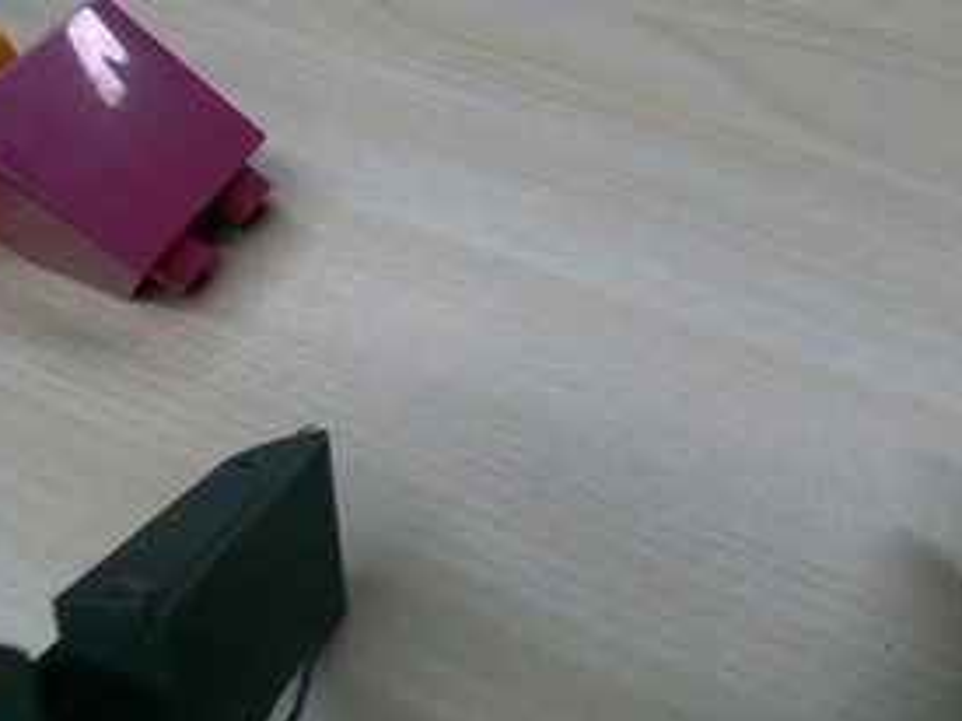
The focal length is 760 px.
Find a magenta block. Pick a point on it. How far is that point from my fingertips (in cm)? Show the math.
Where the fingertips would meet: pixel (649, 477), depth: about 11.2 cm
Magenta block: pixel (99, 148), depth: about 10.9 cm
Forward = object depth - fingertip depth = 10.9 - 11.2 = -0.3 cm
Right of the fingertips: about -8.0 cm
Down from the fingertips: about -4.8 cm
Distance = sqrt(forward^2 + right^2 + down^2) = sqrt((-0.3)^2 + (-8.0)^2 + (-4.8)^2) = 9.3 cm
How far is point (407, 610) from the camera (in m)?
0.102
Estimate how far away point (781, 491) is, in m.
0.110
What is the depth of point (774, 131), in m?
0.144
